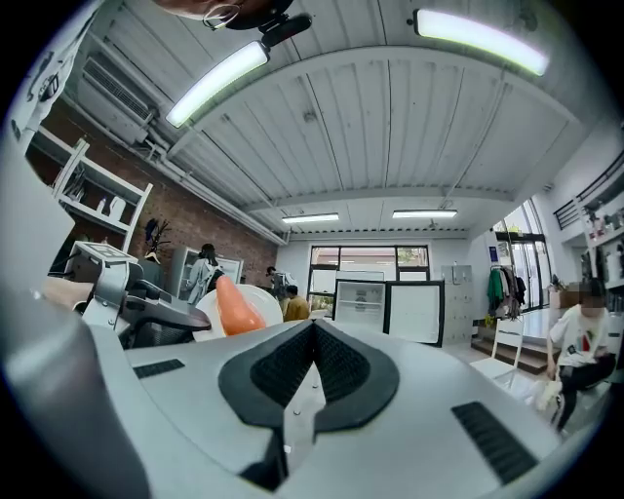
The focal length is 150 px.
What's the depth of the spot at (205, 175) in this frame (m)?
It's 2.313 m away.
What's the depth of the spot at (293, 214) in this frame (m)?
It's 3.556 m away.
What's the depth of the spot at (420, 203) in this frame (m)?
It's 2.404 m away.
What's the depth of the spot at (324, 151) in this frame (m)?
It's 1.772 m away.
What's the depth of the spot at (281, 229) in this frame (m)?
It's 4.497 m away.
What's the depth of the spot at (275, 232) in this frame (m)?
It's 4.702 m away.
